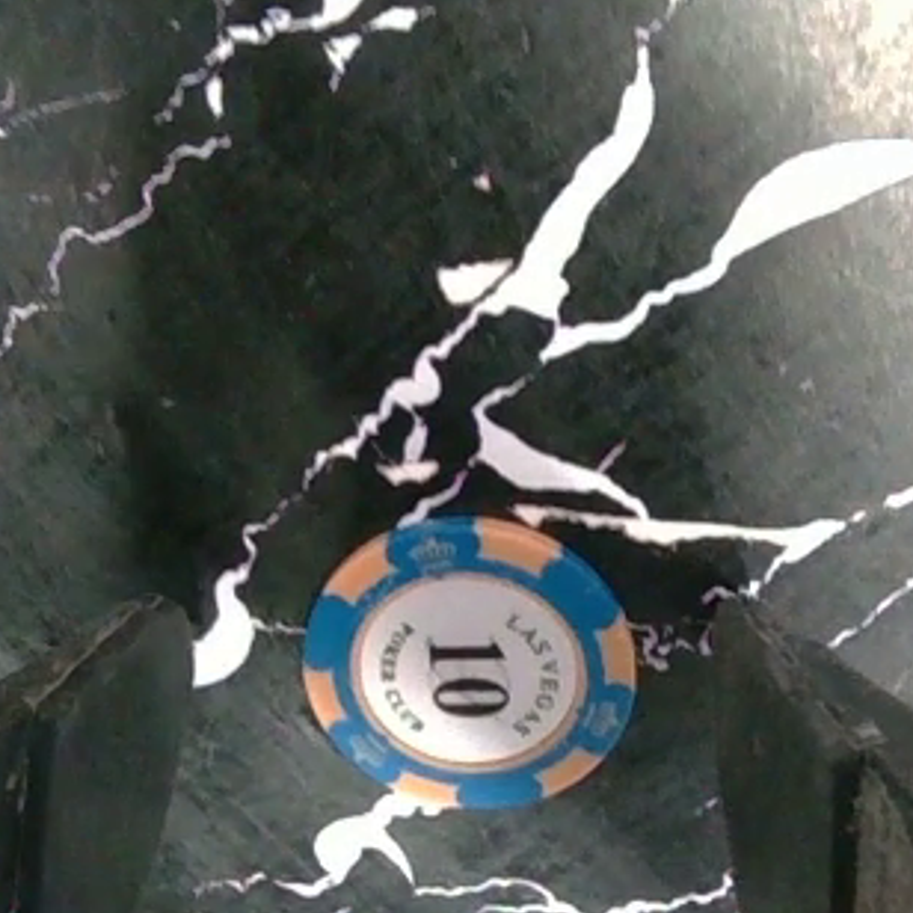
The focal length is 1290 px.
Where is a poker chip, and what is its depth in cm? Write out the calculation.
Position in the image: (466, 629)
Edge pixels: (306, 664), (635, 664)
Apparent span = 635 − 306 = 329 px
True span ≈ 4.0 cm
Depth = focal length × true span ÷ apparent span = 1290 × 4.0 ÷ 329 = 15.7 cm
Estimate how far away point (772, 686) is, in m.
0.115
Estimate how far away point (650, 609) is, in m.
0.152
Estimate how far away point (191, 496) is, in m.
0.150
